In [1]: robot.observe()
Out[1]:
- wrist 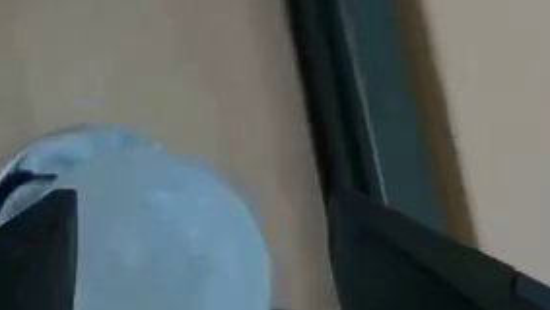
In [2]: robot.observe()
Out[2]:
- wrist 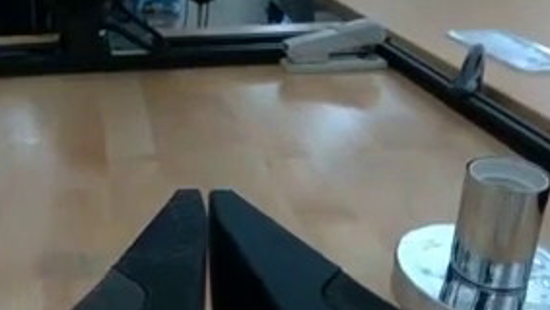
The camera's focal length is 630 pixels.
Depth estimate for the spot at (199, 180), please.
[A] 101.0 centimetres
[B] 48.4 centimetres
[B] 48.4 centimetres

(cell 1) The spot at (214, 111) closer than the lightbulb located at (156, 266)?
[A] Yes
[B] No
[B] No

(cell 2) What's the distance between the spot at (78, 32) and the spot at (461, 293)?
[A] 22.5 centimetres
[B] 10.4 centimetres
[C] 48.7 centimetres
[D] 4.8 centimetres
[C] 48.7 centimetres

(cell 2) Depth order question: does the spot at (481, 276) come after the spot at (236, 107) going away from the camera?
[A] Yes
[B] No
[B] No

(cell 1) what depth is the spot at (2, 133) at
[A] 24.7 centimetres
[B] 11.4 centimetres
[A] 24.7 centimetres

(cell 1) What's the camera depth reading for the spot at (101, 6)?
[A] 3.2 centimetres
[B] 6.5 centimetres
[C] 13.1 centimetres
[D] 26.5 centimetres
[D] 26.5 centimetres

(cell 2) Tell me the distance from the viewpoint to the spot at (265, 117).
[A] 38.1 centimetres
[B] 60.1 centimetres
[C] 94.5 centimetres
[B] 60.1 centimetres

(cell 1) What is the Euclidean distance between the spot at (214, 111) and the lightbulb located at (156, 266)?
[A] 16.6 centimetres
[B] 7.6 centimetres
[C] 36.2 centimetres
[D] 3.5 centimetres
[A] 16.6 centimetres

